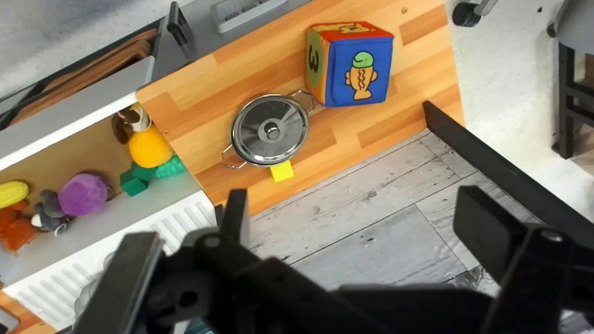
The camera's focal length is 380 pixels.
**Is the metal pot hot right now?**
I can't tell the pot's temperature from a photo.

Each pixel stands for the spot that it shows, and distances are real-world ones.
**I want to know how far the spot at pixel column 435, row 272 is from the spot at pixel column 304, row 86. Reply in plain English.**
Somewhere around 274 mm.

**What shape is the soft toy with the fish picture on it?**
It's a cube.

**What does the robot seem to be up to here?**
It seems to be hovering over a wooden surface with a pot and a toy block, perhaps about to pick something up, though the exact task isn't clear.

**Between the spot at pixel column 324, row 143 and the spot at pixel column 7, row 64, which is further from where the shot was taken? Reply in plain English.**
the spot at pixel column 7, row 64

**how far is it the spot at pixel column 7, row 64 to the pan lid at column 270, row 130
Reply in plain English.**
Just about 810 mm.

**is the camera less than 1100 mm away from the pan lid at column 270, row 130**
yes

